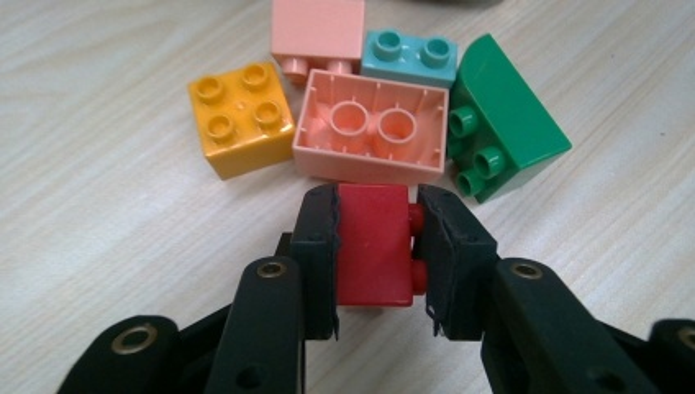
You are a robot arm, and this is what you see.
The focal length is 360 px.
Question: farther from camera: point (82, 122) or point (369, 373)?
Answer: point (82, 122)

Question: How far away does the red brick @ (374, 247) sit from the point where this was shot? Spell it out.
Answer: nine centimetres

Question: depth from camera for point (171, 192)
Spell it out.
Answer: thirteen centimetres

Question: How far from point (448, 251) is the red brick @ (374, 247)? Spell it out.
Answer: two centimetres

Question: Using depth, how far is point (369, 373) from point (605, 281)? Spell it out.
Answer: nine centimetres

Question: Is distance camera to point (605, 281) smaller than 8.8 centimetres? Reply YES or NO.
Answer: NO

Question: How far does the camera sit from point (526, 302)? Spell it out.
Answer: six centimetres

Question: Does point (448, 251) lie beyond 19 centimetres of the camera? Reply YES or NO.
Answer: NO

